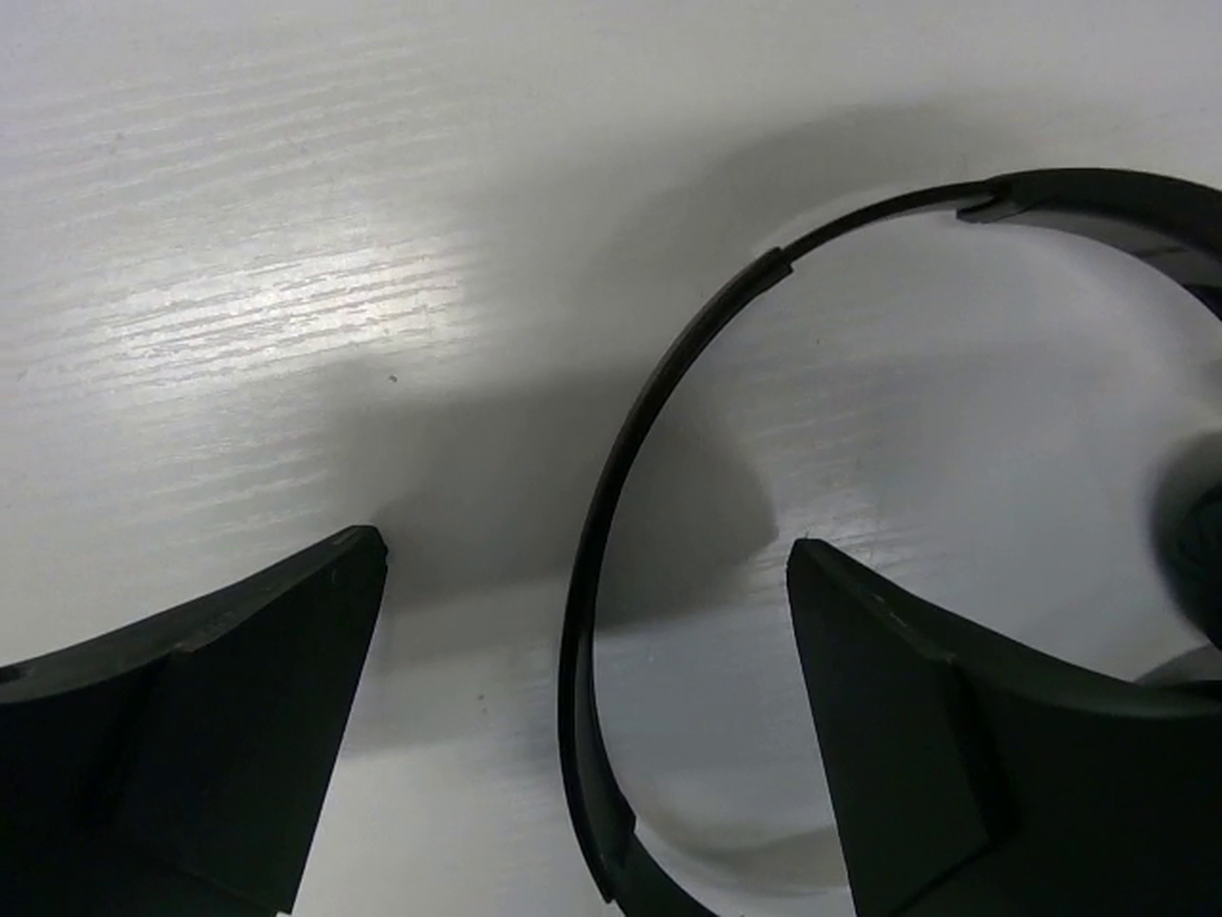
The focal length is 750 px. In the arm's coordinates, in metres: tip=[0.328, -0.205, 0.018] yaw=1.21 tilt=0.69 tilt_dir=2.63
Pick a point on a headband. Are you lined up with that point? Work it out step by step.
Headband: at (577, 652)
Spot straight below the gripper: (578, 542)
Offset right in the image ≈ -0.001 m
Offset up in the image ≈ -0.023 m
Image right, in the arm's axes = (cos(yaw), sin(yaw)) = (cos(1.21), sin(1.21)) = (0.353, 0.936)
Image up, in the arm's axes = (-sin(yaw), cos(yaw)) = (-0.936, 0.353)
Move = offset right × image right + offset up × image up = -0.001 × (0.353, 0.936) + (-0.023) × (-0.936, 0.353) = (0.021, -0.009) m
Target = tip + move = (0.328, -0.205) + (0.021, -0.009) = (0.349, -0.214) m
Distance to move = √(0.021² + (-0.009)²) = 0.023 m
Lined up (within 0.02 m)? 0.023 ≥ 0.02, so no
